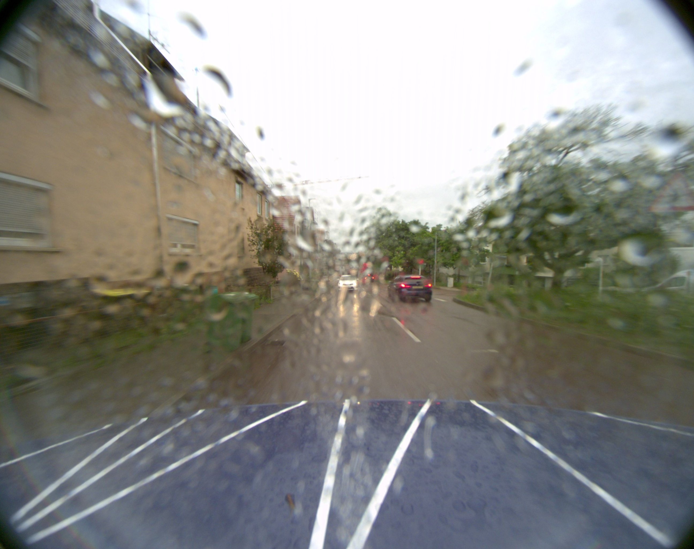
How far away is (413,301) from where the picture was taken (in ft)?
36.9

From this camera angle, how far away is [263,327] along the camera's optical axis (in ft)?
23.9

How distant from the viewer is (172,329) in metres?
6.71

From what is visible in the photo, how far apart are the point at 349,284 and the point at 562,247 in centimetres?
1486

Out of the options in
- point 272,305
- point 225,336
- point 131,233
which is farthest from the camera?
point 272,305

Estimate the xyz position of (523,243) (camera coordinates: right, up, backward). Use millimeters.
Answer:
(6269, 1192, -8736)

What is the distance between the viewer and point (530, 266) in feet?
37.7

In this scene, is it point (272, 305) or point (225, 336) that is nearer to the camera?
point (225, 336)

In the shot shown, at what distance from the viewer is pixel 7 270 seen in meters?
4.33

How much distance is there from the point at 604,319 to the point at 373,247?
40461 millimetres

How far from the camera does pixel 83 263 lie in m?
5.57

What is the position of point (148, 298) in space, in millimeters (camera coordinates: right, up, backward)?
(-5215, -551, -6367)

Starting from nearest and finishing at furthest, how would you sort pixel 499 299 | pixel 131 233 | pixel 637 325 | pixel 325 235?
pixel 637 325 → pixel 131 233 → pixel 499 299 → pixel 325 235

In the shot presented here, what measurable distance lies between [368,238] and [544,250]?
36.7m

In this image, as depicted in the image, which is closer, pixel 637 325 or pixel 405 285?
pixel 637 325

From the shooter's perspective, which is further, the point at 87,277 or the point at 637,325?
the point at 87,277

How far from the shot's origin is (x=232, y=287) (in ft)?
41.6

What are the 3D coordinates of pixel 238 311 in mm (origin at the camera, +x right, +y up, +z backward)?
(-2118, -666, -4709)

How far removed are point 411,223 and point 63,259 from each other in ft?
146

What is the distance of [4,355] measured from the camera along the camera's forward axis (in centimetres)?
286

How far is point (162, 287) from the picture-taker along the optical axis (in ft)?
25.6

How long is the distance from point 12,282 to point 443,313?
11246 mm

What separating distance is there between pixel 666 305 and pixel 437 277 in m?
30.8
